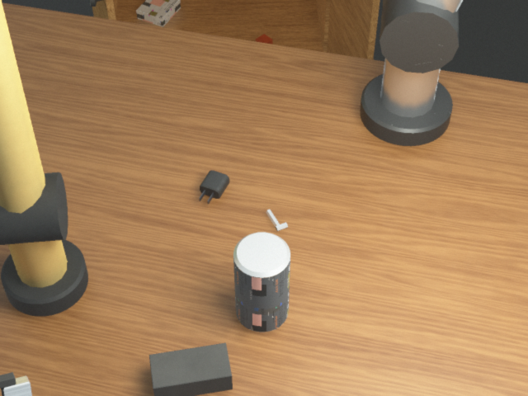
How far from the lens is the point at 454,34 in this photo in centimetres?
118.3

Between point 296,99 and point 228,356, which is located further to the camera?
point 296,99

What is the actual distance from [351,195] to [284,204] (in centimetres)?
9.5

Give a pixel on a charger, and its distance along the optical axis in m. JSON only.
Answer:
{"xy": [214, 185], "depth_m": 1.259}

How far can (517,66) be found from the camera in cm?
260.1

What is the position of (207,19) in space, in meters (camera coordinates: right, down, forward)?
(-0.144, -0.454, 2.326)

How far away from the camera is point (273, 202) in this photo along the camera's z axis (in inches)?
49.79

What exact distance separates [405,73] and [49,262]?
1.787 ft

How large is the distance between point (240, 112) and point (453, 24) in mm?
358

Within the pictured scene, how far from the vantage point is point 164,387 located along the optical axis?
1.041 meters

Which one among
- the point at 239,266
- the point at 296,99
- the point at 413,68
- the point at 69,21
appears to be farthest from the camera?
the point at 69,21

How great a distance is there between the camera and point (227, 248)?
3.976ft

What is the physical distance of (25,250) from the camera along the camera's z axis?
107.2 cm

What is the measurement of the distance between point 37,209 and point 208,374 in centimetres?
27.0

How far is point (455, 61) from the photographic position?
2.615 metres

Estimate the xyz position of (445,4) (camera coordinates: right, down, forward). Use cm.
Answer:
(23.2, -24.8, 117.2)

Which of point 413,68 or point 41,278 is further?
point 413,68

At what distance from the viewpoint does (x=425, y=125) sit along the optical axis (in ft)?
4.310
